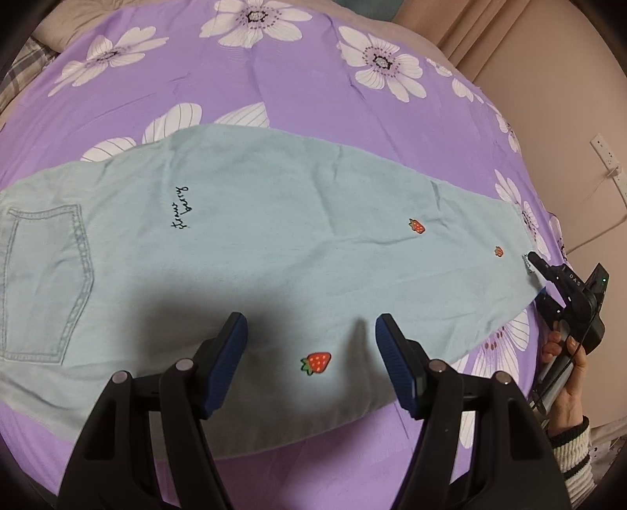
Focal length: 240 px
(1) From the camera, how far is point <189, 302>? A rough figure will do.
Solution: From the viewpoint of this photo, point <189, 302> is 11 cm away.
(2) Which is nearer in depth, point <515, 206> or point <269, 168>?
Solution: Of the two, point <515, 206> and point <269, 168>, the one nearest the camera is point <269, 168>.
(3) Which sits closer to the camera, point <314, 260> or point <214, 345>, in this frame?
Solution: Of point <314, 260> and point <214, 345>, the lower depth value goes to point <214, 345>.
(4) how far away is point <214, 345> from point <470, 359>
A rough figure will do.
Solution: Point <214, 345> lies at a distance from point <470, 359> of about 20 cm.
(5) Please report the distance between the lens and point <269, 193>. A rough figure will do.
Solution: The camera sees point <269, 193> at a depth of 16 cm.
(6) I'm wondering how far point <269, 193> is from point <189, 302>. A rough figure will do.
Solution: Point <189, 302> and point <269, 193> sit about 9 cm from each other.
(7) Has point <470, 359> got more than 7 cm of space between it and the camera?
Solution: Yes
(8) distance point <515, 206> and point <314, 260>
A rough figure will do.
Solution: The distance of point <515, 206> from point <314, 260> is about 47 cm.
